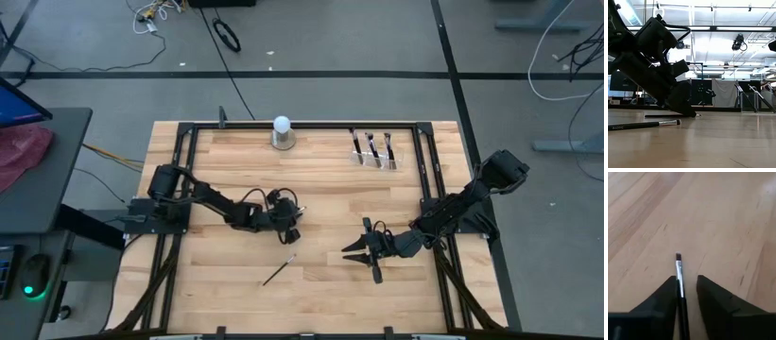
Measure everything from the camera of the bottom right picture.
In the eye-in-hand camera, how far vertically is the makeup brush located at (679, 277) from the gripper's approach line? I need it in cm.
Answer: up 0.9
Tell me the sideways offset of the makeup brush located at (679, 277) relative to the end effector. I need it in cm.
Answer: left 0.7
